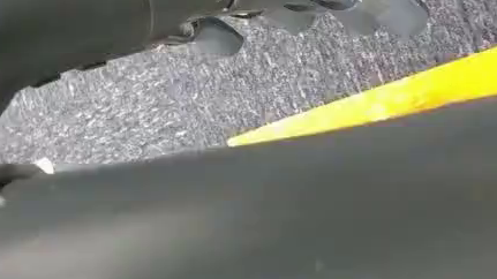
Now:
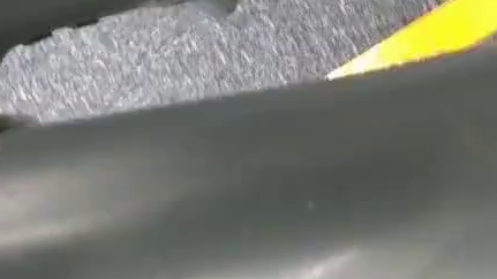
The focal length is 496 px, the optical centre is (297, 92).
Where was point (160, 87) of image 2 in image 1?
[177, 73]
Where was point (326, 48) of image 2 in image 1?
[352, 72]
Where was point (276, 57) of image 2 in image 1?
[299, 69]
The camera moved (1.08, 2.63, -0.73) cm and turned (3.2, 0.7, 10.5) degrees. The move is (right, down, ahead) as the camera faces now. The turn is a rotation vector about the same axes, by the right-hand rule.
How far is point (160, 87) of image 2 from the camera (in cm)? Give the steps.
Match in image 1: (177, 73)
Lens distortion: small
With the camera's turn undone = (177, 73) rotated by (-3.2, -0.7, -10.5) degrees = (172, 123)
Disparity in y = 123 − 87 = 36 px
Pixels from centre = 123 − 92 = 31 px
Depth = (focal length × move down − pixels from centre × move ahead) ÷ disparity = (496 × 2.63 − 31 × (-0.73)) ÷ 36 = (1304.48 − (-22.63)) ÷ 36 = 1327.11 ÷ 36 = 36.9 cm
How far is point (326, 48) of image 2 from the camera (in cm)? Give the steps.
Match in image 1: (352, 72)
Lens distortion: small
With the camera's turn undone = (352, 72) rotated by (-3.2, -0.7, -10.5) degrees = (344, 90)
Disparity in y = 90 − 48 = 42 px
Pixels from centre = 90 − 92 = -2 px
Depth = (focal length × move down − pixels from centre × move ahead) ÷ disparity = (496 × 2.63 − (-2) × (-0.73)) ÷ 42 = (1304.48 − 1.46) ÷ 42 = 1303.02 ÷ 42 = 31.0 cm
